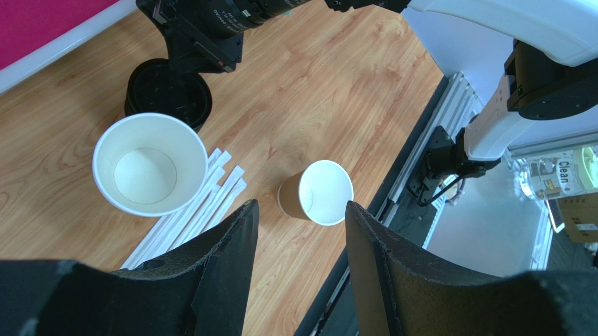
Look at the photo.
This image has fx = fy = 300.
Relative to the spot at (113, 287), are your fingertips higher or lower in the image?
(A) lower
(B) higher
B
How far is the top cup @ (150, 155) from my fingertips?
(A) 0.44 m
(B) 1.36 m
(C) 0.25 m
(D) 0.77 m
C
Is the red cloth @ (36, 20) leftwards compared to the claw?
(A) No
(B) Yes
B
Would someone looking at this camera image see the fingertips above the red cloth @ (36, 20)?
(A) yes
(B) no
B
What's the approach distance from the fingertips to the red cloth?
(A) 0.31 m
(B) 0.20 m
B
